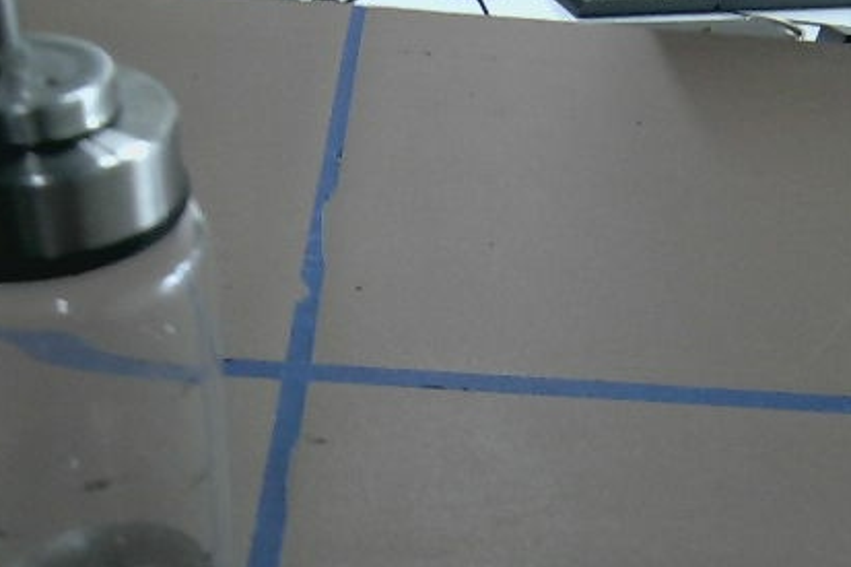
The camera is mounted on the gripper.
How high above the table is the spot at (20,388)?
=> 12.7 cm
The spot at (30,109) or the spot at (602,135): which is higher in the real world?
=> the spot at (30,109)
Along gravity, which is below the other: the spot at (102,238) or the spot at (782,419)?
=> the spot at (782,419)
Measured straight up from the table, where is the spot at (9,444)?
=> 11.4 cm
